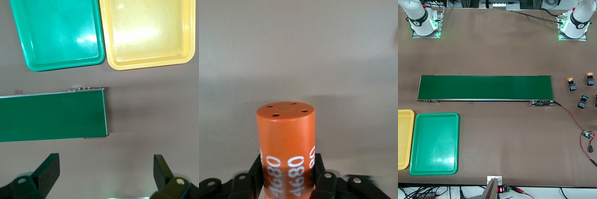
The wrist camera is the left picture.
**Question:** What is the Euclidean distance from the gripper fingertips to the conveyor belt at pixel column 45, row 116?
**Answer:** About 40.0 centimetres straight-line.

